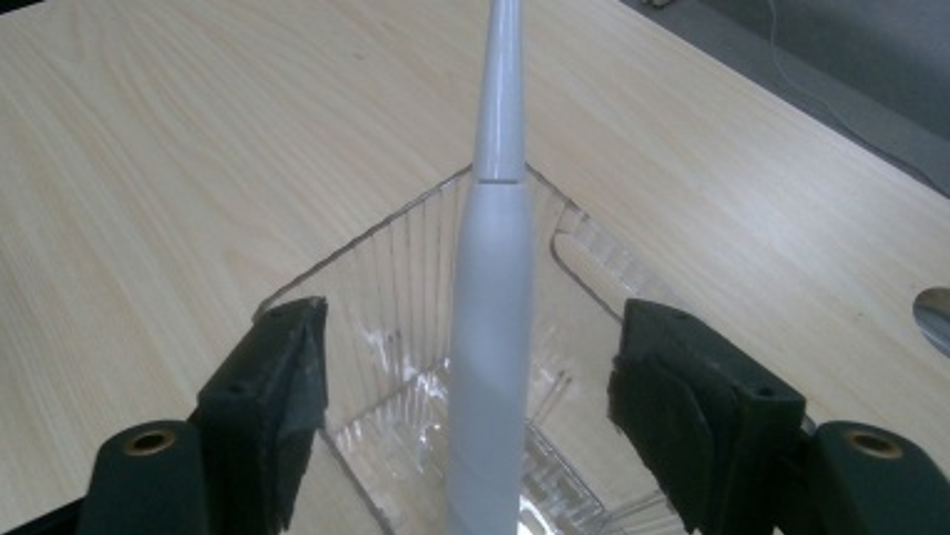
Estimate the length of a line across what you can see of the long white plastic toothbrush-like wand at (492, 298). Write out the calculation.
Real size ≈ 2.2 cm
Edges: (453, 297), (530, 300)
Size in the image = √((530 - 453)² + (300 - 297)²) = 77 px
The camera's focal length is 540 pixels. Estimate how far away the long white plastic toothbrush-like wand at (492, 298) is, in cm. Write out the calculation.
Depth = focal length × real size / size in the image = 540 × 2.2 / 77 = 15.4 cm
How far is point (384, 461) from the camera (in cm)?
22.9
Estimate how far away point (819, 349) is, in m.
0.26
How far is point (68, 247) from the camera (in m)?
0.28
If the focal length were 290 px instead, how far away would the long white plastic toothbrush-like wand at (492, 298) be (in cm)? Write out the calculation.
Depth = focal length × real size / size in the image = 290 × 2.2 / 77 = 8.3 cm
